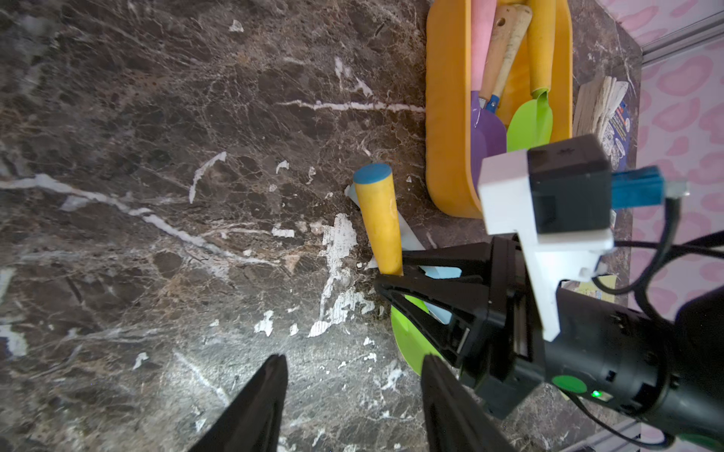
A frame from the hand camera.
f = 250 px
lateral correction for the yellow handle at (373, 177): Right
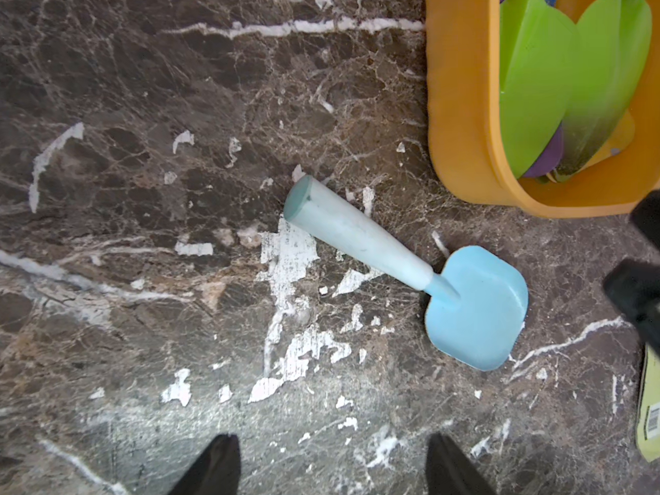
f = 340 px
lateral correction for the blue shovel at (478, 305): Right
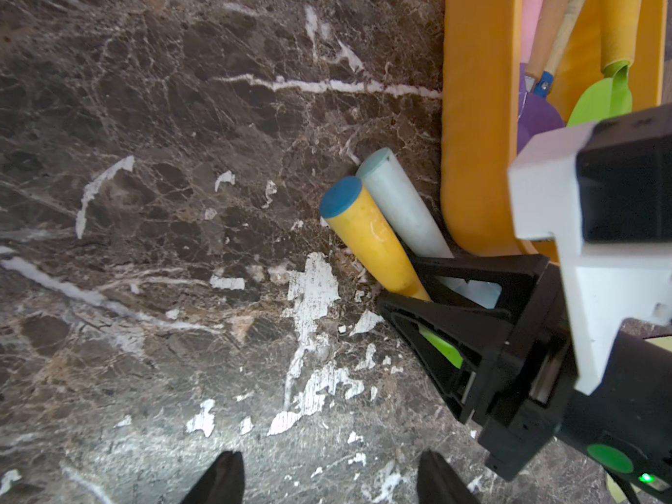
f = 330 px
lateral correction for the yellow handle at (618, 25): Right
